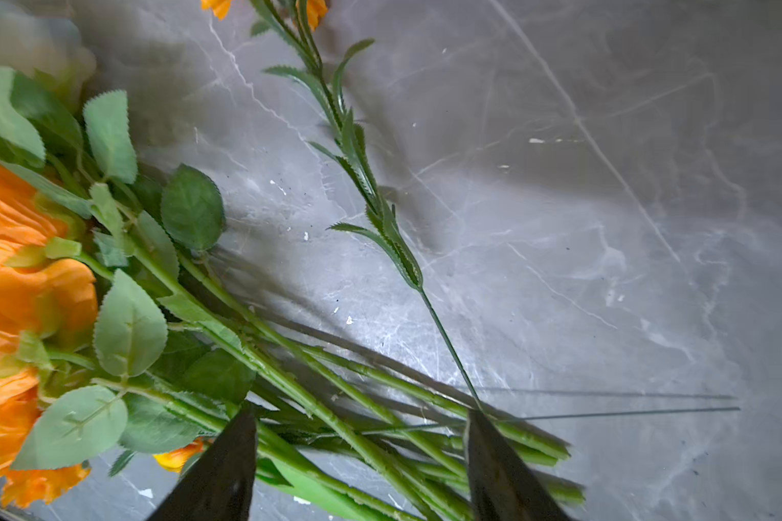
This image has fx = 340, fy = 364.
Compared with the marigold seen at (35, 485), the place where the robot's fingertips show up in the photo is higher.
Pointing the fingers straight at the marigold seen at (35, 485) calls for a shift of 173 millimeters left and 109 millimeters down.
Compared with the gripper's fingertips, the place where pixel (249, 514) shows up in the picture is lower.
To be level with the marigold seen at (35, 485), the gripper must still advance 45 millimeters.
